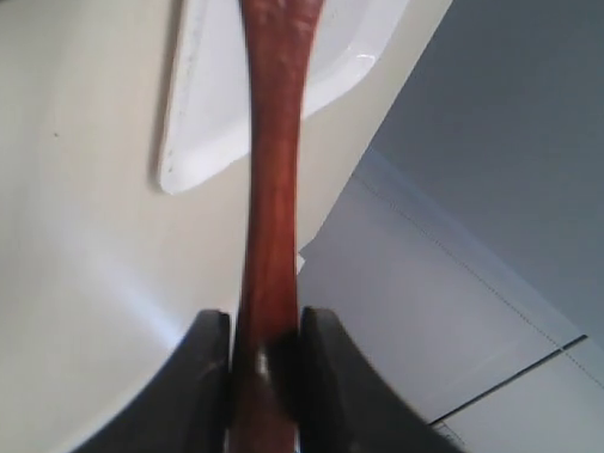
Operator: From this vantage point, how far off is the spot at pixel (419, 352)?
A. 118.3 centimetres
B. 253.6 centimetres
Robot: A
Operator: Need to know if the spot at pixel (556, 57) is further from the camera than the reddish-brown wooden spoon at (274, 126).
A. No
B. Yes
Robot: B
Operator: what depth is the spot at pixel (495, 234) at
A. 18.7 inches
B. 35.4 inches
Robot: B
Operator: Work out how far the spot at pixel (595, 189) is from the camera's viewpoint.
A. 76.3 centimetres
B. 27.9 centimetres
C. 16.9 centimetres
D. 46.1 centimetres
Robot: A
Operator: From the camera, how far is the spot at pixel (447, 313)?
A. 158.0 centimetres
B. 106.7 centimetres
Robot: B
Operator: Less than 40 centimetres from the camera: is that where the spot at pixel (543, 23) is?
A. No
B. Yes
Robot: A
